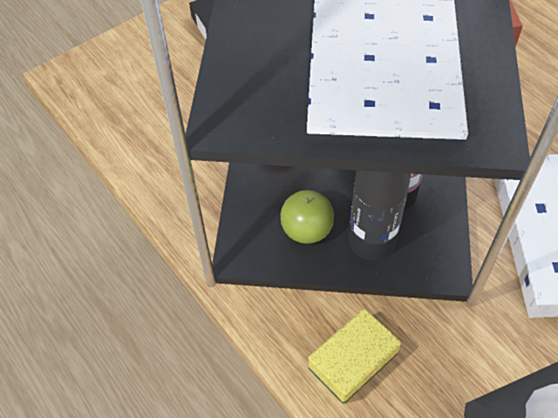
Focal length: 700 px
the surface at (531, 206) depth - 88.6 centimeters
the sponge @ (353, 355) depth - 78.4 centimeters
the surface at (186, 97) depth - 105.2 centimeters
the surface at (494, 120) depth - 66.7 centimeters
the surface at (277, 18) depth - 75.2 centimeters
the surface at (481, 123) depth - 66.5 centimeters
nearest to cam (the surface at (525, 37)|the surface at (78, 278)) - The surface at (525, 37)
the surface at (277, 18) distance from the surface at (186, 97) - 33.2 centimeters
